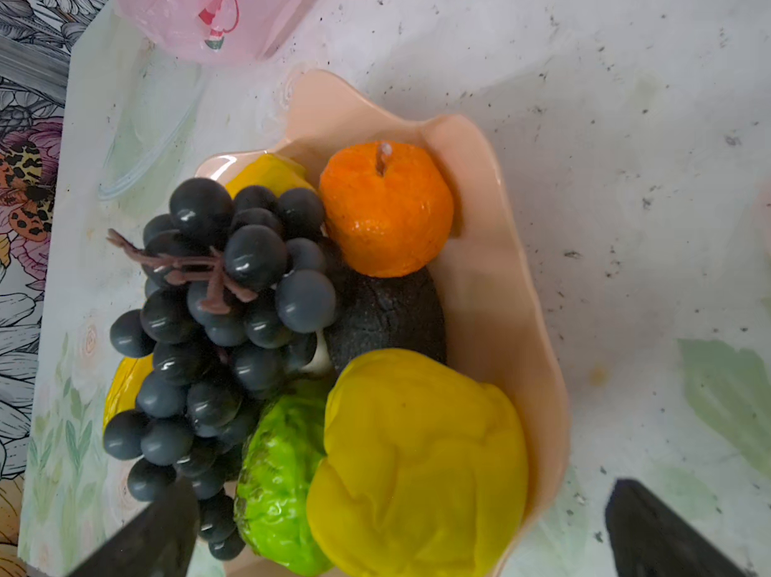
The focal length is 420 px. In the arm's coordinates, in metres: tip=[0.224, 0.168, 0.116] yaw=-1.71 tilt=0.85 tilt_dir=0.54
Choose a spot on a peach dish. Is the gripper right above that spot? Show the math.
Peach dish: pixel (497, 290)
Spot straight below the gripper: (453, 474)
Offset right in the image: about -0.006 m, after correcting for the viewing angle (in raw pixels, the point is right of the landing spot)
Offset up in the image: about 0.050 m
Image right, in the arm's axes = (cos(yaw), sin(yaw)) = (cos(-1.71), sin(-1.71)) = (-0.139, -0.990)
Image up, in the arm's axes = (-sin(yaw), cos(yaw)) = (0.990, -0.139)
Move = offset right * image right + offset up * image up = -0.006 * (-0.139, -0.990) + 0.050 * (0.990, -0.139) = (0.050, -0.001) m
Goal = tip + move = (0.224, 0.168) + (0.050, -0.001) = (0.274, 0.167) m
Length of the move = sqrt(0.050^2 + (-0.001)^2) = 0.050 m
Lined up (within 0.02 m)? 0.050 >= 0.02, so no
